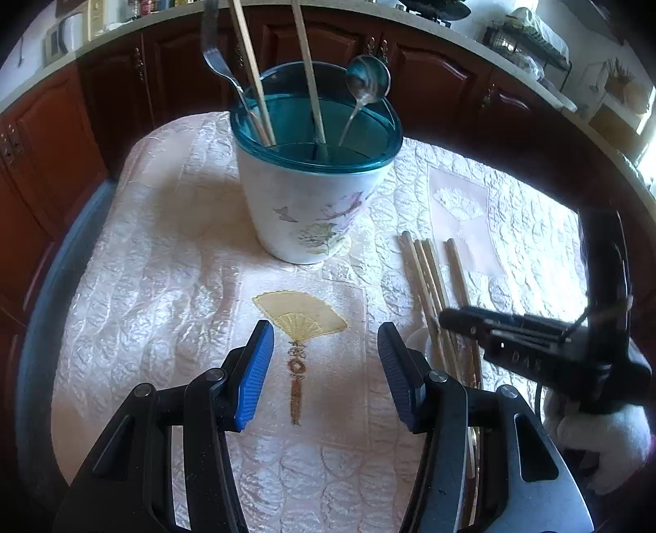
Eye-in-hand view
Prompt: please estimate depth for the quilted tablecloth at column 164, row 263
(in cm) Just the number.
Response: 19.4

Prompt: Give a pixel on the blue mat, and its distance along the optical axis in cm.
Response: Not in frame

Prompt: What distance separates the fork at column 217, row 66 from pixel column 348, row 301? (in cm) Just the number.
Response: 20.4

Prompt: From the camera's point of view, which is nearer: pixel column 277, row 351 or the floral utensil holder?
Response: floral utensil holder

